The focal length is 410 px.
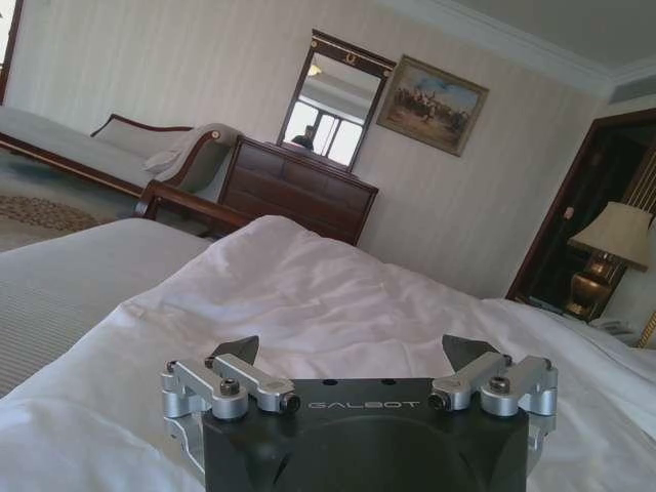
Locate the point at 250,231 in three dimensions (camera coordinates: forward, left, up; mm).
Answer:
(1227, 242, 60)

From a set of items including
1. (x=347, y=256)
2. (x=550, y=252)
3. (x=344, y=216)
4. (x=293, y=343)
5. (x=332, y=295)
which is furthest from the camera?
(x=550, y=252)

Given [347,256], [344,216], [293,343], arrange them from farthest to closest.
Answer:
[344,216] > [347,256] > [293,343]

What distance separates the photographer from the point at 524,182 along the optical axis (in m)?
3.616

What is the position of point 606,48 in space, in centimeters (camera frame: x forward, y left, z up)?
(312.0, -214.4, 157.2)

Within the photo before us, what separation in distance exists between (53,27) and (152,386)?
4.124 metres

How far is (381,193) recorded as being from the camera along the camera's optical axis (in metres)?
3.636

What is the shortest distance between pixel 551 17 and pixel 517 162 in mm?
1120

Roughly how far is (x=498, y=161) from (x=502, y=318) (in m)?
2.531

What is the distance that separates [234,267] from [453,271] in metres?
3.209

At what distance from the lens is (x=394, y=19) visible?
334.9 centimetres

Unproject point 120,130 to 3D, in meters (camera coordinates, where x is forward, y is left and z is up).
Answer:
(3.395, 1.778, 1.017)

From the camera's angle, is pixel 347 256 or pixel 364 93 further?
pixel 364 93

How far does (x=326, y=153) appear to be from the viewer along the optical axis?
3545 millimetres

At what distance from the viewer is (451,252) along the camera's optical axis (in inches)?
147.33

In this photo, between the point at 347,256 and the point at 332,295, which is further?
the point at 347,256

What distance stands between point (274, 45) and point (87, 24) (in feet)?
5.108

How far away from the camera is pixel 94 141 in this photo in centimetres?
320.1

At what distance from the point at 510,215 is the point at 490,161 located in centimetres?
53.3

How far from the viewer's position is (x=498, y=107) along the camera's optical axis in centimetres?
349.2

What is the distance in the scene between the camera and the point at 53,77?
3408 millimetres

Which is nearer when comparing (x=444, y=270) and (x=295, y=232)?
(x=295, y=232)

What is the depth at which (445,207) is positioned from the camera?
12.018 feet
